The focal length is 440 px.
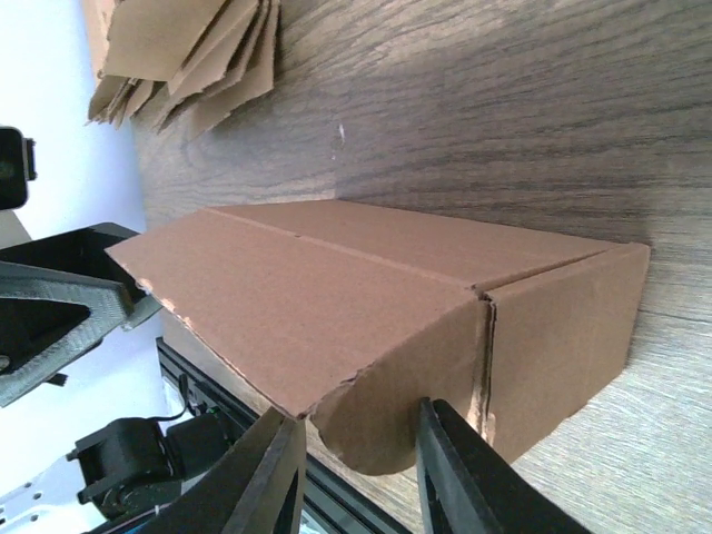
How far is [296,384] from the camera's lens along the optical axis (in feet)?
0.258

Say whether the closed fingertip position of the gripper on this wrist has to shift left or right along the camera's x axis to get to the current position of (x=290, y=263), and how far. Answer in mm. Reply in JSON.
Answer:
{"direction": "left", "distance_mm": 21}

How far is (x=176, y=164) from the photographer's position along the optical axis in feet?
1.701

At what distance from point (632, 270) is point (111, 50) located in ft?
1.290

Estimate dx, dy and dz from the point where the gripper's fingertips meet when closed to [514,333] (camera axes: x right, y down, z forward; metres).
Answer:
(0.038, -0.018, 0.010)

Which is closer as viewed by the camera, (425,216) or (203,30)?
(425,216)

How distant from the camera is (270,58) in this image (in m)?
0.296

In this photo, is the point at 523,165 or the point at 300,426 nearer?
the point at 300,426

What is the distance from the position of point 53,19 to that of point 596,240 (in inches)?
30.99

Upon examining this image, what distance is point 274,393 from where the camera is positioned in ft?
0.254

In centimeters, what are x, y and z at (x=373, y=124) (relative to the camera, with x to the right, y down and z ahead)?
(1.1, -8.2, 24.8)

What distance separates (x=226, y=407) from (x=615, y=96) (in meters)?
0.488

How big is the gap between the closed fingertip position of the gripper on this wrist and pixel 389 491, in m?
0.236

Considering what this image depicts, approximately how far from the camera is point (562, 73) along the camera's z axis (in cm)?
16.5

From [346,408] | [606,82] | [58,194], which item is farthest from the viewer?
[58,194]

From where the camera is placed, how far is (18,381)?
0.192 meters

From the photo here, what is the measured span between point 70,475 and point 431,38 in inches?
18.84

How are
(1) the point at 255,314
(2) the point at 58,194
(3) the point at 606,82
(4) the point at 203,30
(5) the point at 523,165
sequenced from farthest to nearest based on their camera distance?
(2) the point at 58,194, (4) the point at 203,30, (5) the point at 523,165, (3) the point at 606,82, (1) the point at 255,314

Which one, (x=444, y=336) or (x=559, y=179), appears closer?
(x=444, y=336)

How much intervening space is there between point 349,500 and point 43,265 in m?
0.268

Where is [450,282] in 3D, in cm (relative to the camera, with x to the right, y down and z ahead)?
(2.3, 0.4, 10.5)

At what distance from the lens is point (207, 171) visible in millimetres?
447

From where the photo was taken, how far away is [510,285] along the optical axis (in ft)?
0.348

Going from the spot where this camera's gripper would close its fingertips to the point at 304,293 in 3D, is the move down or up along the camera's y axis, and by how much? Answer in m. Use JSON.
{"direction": "up", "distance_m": 0.028}

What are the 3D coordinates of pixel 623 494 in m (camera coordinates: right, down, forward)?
(0.109, 0.092, 0.174)

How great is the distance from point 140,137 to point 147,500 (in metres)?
0.468

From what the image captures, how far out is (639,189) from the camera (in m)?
0.151
